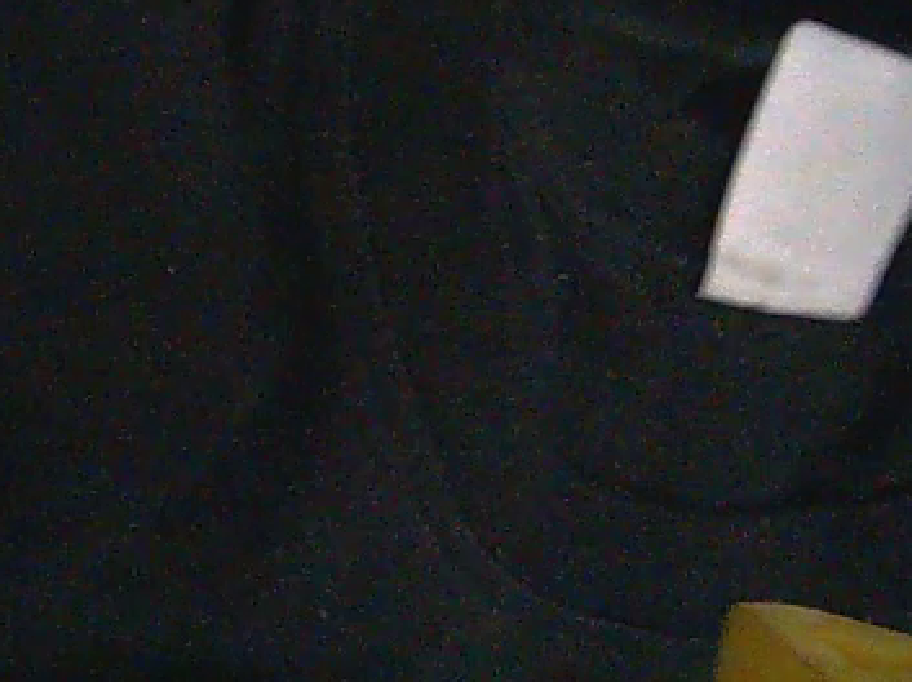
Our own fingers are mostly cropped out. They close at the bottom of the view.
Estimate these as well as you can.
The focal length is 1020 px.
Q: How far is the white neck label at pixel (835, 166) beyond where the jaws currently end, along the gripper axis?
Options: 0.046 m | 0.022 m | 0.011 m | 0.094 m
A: 0.094 m
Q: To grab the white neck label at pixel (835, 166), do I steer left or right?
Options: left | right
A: right
